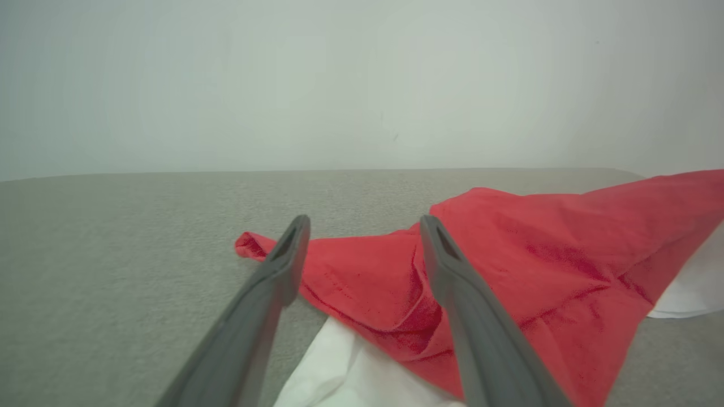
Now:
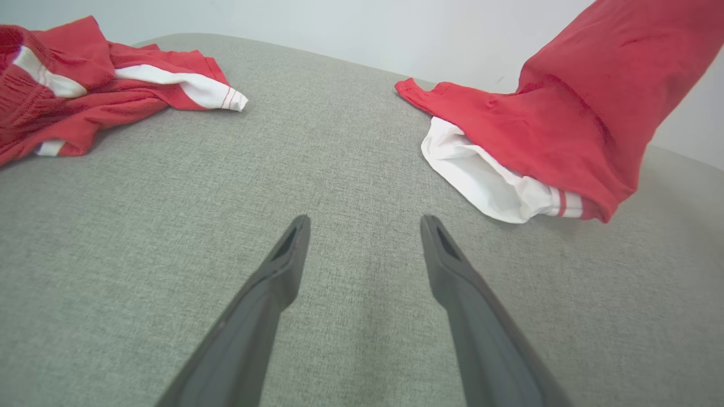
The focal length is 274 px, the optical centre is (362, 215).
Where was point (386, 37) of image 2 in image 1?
[250, 122]
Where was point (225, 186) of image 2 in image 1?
out of view
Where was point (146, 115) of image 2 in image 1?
out of view
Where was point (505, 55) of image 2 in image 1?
[391, 114]
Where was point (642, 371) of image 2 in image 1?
out of view
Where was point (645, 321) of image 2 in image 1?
out of view
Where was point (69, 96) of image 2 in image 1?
out of view
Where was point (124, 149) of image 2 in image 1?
out of view
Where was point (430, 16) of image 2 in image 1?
[295, 91]
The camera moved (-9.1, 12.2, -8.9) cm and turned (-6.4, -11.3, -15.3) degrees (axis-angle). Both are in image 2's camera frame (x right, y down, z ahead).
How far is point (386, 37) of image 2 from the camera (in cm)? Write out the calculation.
In image 1: (250, 122)
Lens distortion: small
With the camera's turn undone = (250, 122) rotated by (6.4, 11.3, 15.3) degrees = (336, 73)
Shift in x = 336 − 386 = -50 px
Pixels from centre = 336 − 362 = -26 px
Depth = (focal length × move right − pixels from centre × move ahead) ÷ shift = (274 × (-9.1) − (-26) × (-8.9)) ÷ (-50) = (-2493.4 − 231.4) ÷ (-50) = -2724.8 ÷ (-50) = 54.5 cm
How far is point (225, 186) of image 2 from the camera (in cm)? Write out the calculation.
In image 1: out of view, so can't triangulate
Depth ≈ 18.7 cm
